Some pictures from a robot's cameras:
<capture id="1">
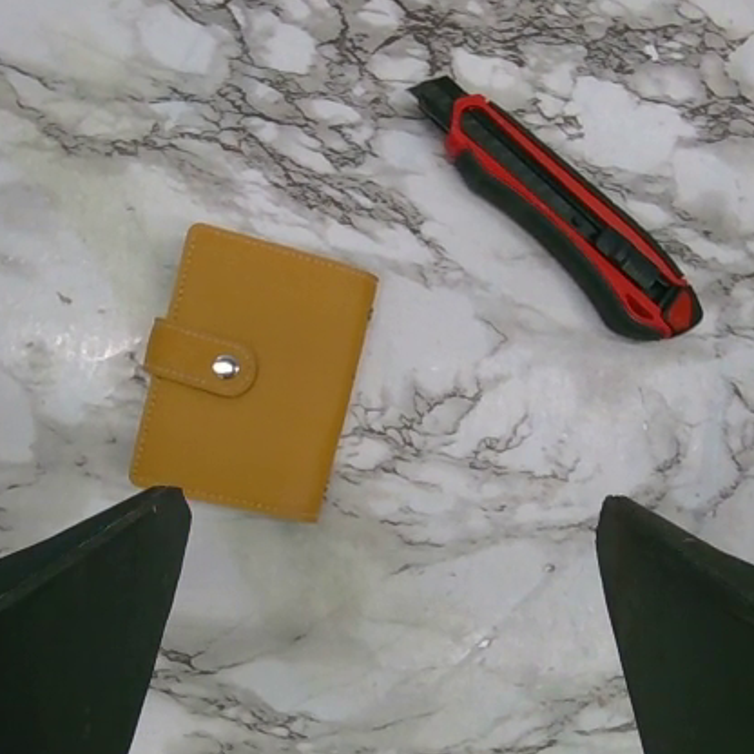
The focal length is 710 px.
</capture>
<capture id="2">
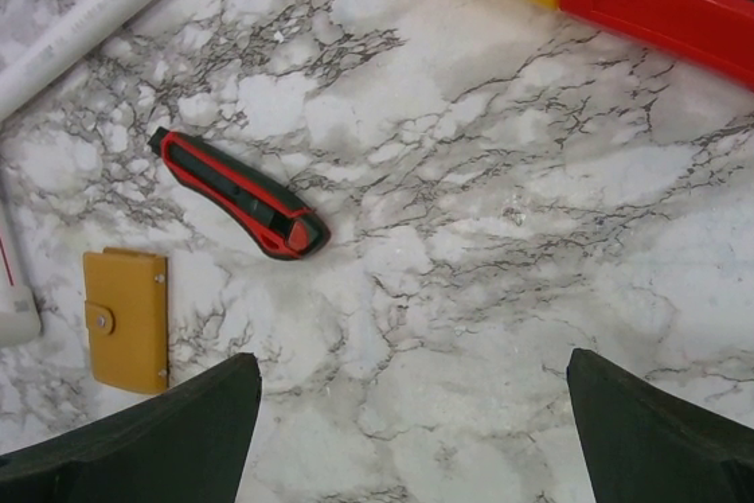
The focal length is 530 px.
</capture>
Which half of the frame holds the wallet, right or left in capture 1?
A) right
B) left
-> B
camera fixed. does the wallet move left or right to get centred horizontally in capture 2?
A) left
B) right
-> B
